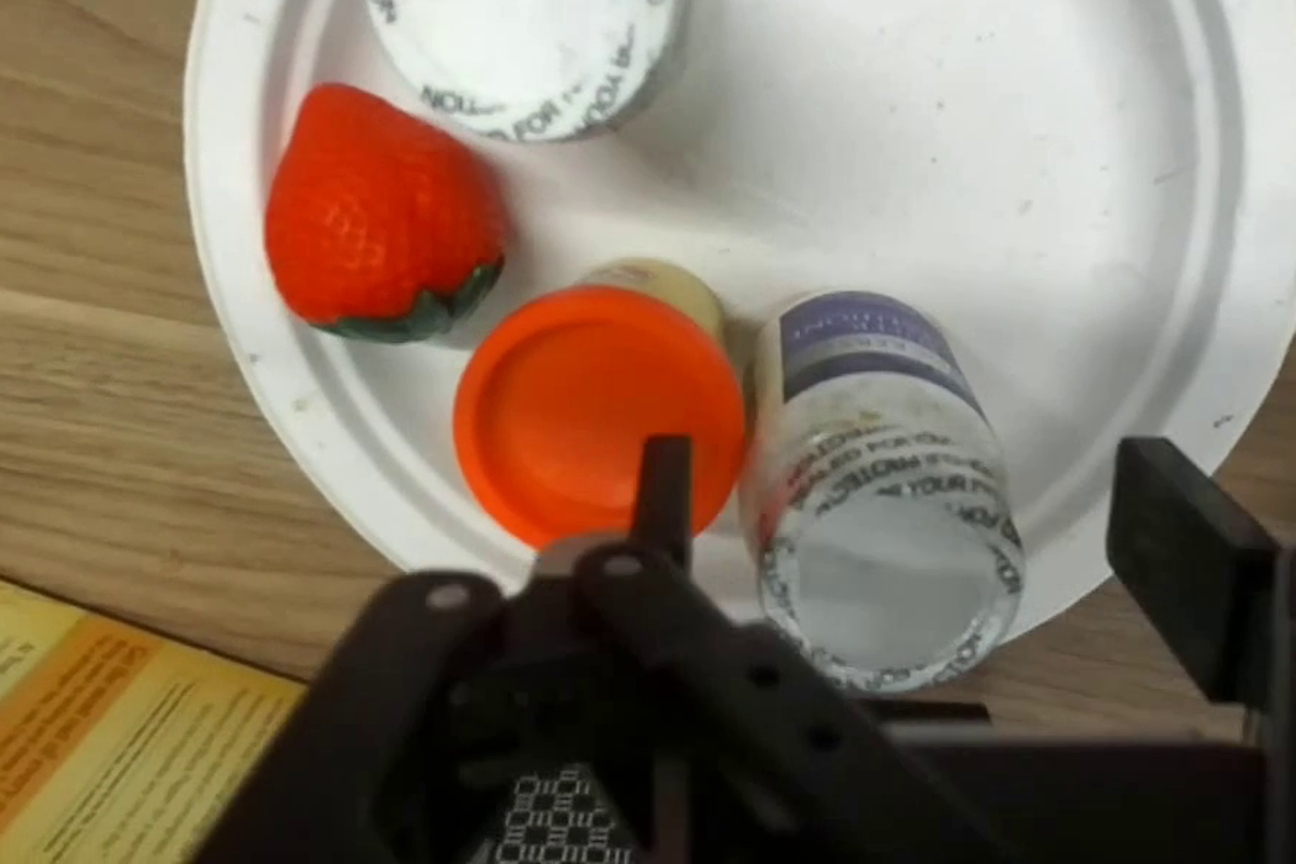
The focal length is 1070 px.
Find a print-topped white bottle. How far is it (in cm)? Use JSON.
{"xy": [885, 545], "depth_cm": 15.3}
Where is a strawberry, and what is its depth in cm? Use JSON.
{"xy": [386, 212], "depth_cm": 18.2}
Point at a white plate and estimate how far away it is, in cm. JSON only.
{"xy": [1015, 143], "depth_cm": 21.6}
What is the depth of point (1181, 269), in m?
0.208
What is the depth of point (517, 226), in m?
0.227
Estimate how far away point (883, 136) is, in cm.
21.8
